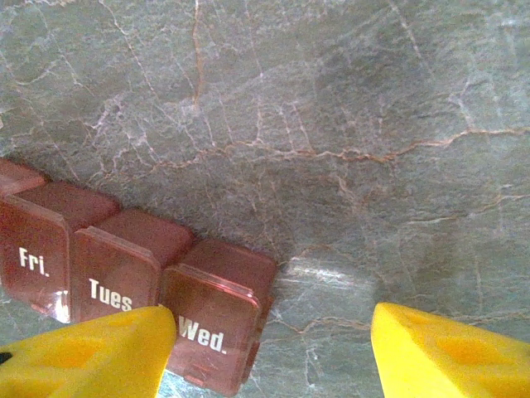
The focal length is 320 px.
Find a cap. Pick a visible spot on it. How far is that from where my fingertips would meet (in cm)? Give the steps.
Where the fingertips would meet: at (269, 318), depth: about 9.3 cm
Cap: at (122, 254), depth: about 8.7 cm
Forward = object depth - fingertip depth = 8.7 - 9.3 = -0.6 cm
Right of the fingertips: about -4.0 cm
Down from the fingertips: about -1.9 cm
Total distance = sqrt(forward^2 + right^2 + down^2) = sqrt((-0.6)^2 + (-4.0)^2 + (-1.9)^2) = 4.5 cm
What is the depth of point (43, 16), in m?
0.096
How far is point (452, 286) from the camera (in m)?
0.088
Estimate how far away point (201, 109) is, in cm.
9.2
